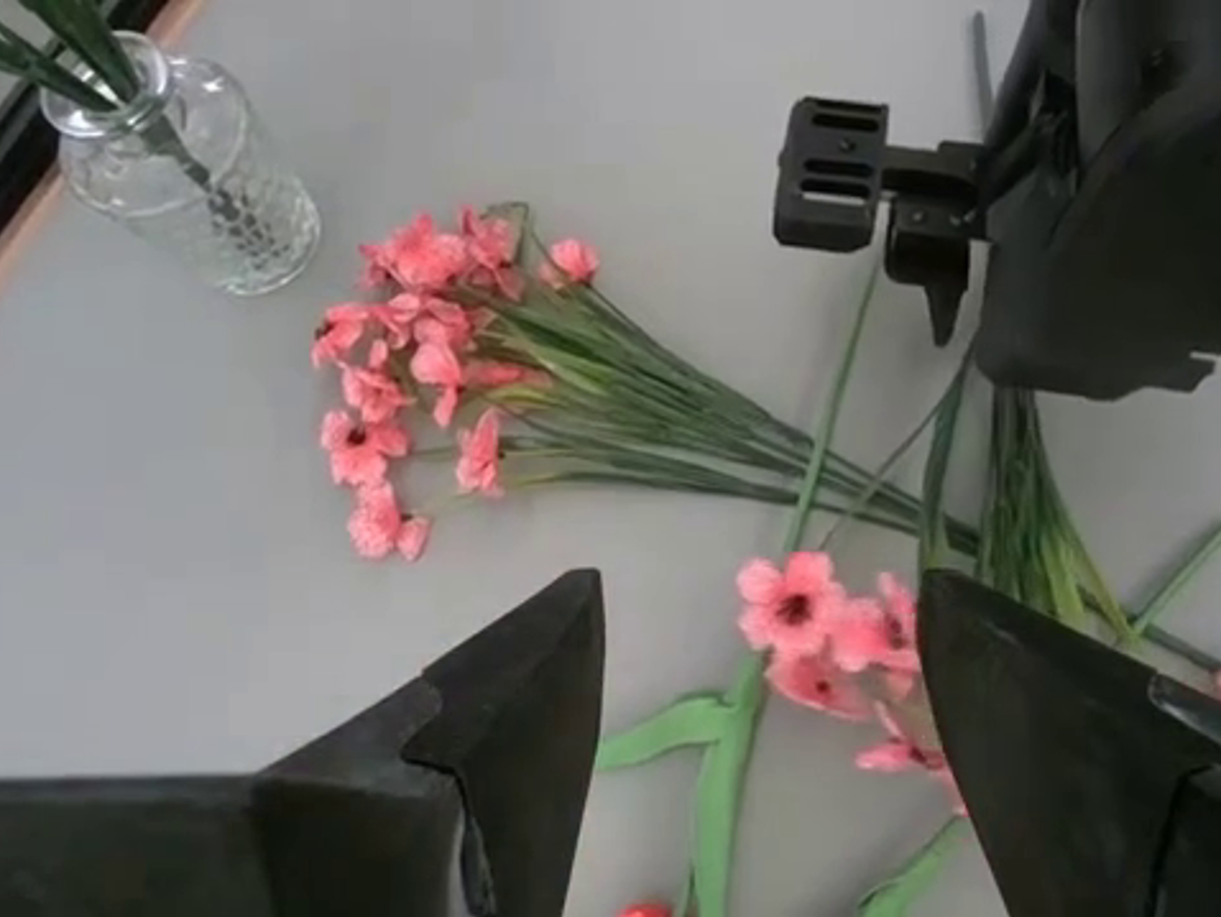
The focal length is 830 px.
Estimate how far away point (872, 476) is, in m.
0.337
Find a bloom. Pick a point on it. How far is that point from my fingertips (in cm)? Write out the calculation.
Where the fingertips would meet: pixel (762, 612), depth ≈ 11.0 cm
Bloom: pixel (798, 598), depth ≈ 30.2 cm
Ahead = object depth - fingertip depth = 30.2 - 11.0 = 19.2 cm
Right of the fingertips ≈ 3.1 cm
Down from the fingertips ≈ 2.9 cm
Straight-line distance = sqrt(ahead^2 + right^2 + down^2) = sqrt(19.2^2 + 3.1^2 + 2.9^2) = 19.7 cm
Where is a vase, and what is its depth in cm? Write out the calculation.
Pixel: (169, 162)
Opposite edges: (120, 221), (256, 117)
Span in the image = sqrt((256 - 120)^2 + (221 - 117)^2) = 171 px
Real span ≈ 6.5 cm
Distance from the camera = focal length * real span / span in the image = 830 * 6.5 / 171 = 31.5 cm
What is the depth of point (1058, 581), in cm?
31.8
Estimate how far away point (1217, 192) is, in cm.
14.8
